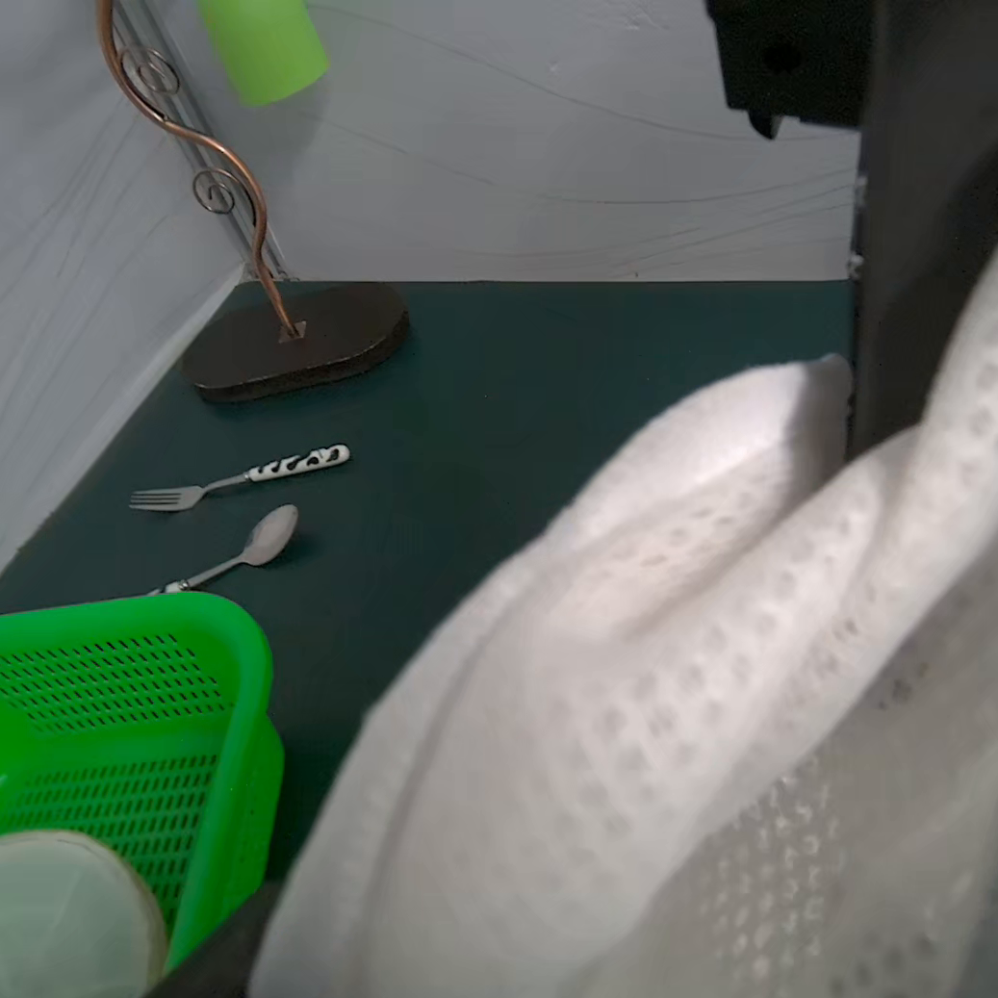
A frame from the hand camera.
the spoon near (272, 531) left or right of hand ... left
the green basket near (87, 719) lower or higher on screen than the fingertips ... higher
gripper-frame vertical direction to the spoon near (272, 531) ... down
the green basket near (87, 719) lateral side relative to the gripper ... left
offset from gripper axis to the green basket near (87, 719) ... left: 11.6 inches, down: 6.9 inches
